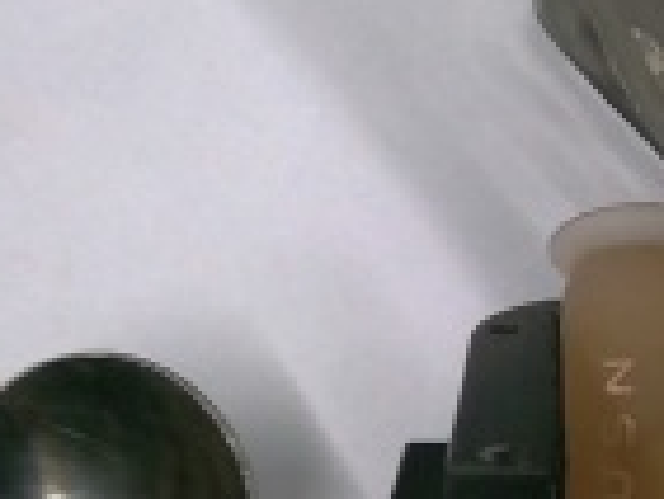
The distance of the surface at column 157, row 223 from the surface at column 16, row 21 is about 1.8 inches.
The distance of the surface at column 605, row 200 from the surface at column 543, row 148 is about 0.5 inches.
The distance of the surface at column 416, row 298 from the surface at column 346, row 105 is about 1.3 inches.
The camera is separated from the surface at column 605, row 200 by 5.1 inches.
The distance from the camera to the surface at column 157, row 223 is 5.6 inches.
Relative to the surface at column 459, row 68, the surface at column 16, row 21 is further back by 0.9 inches.
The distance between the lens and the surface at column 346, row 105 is 5.8 inches.
